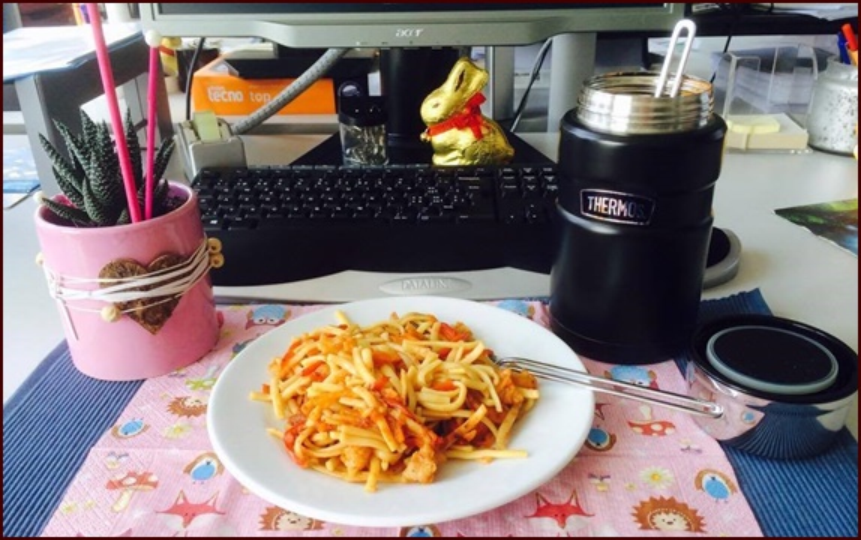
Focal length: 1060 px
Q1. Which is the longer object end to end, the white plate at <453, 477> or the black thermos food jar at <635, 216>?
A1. The white plate.

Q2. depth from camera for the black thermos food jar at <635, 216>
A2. Around 23.5 in.

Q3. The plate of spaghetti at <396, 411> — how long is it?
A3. Around 8.2 in.

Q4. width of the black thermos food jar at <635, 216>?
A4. Around 3.4 in.

